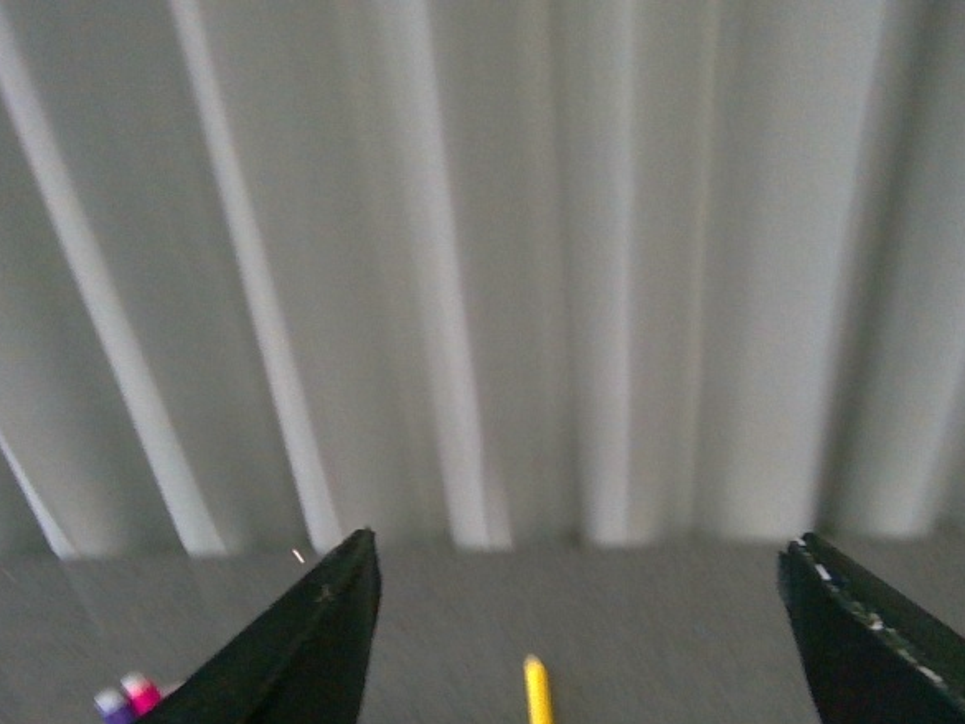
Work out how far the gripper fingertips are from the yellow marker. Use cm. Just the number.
44.6
